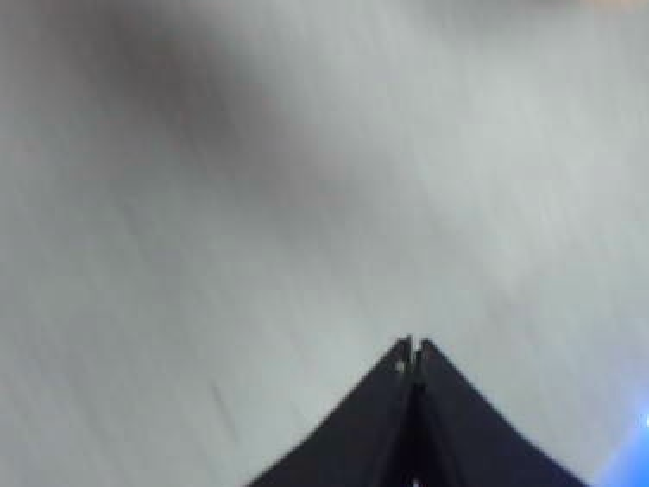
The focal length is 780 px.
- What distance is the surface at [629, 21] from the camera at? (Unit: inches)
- From the lens, the surface at [629, 21] is about 16.7 inches away.
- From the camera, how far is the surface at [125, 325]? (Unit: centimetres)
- The surface at [125, 325] lies at roughly 40.1 centimetres from the camera.
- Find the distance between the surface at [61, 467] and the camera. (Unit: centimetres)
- From the lens, the surface at [61, 467] is about 38.9 centimetres away.
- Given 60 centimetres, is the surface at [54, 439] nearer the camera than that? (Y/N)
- Y
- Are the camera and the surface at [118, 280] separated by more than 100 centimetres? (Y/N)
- N
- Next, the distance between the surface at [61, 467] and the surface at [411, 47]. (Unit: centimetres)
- Going straight from the surface at [61, 467] to the surface at [411, 47] covers 27.3 centimetres.
